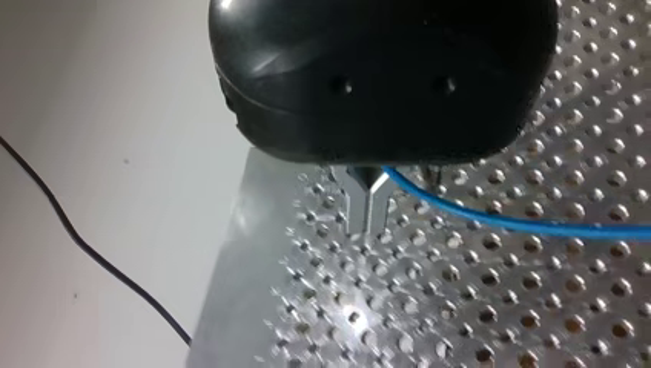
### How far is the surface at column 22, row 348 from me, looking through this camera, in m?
about 0.345 meters

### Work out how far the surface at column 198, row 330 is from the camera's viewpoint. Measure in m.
about 0.293 meters

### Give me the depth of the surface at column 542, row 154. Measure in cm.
about 26.6 centimeters

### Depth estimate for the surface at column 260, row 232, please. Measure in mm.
about 309 millimeters

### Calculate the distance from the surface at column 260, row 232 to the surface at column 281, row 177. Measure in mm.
about 42 millimeters

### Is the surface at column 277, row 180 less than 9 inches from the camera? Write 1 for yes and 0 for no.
0

